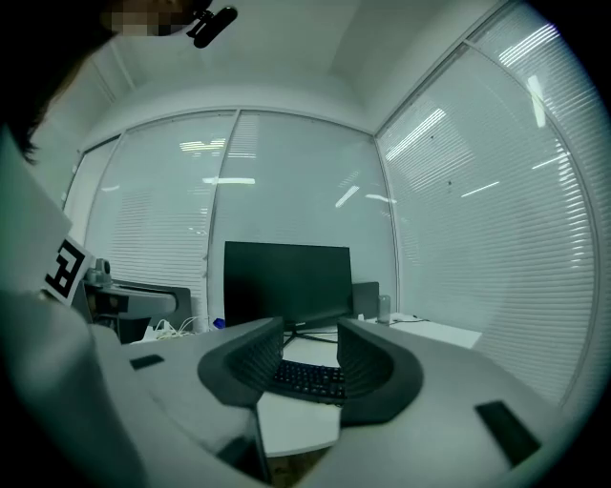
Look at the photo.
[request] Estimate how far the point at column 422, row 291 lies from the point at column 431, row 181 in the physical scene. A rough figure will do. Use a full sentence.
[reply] Measured point to point, the point at column 431, row 181 and the point at column 422, row 291 are 71 centimetres apart.
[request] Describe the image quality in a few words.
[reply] Slightly soft, with fisheye distortion
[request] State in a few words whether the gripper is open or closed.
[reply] The gripper is open
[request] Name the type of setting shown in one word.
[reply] Office
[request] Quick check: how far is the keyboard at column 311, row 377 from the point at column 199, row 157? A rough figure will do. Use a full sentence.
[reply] The straight-line distance between the keyboard at column 311, row 377 and the point at column 199, row 157 is 131 centimetres.
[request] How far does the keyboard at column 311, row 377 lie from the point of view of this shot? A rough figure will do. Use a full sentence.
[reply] The distance between the lens and the keyboard at column 311, row 377 is 34 centimetres.
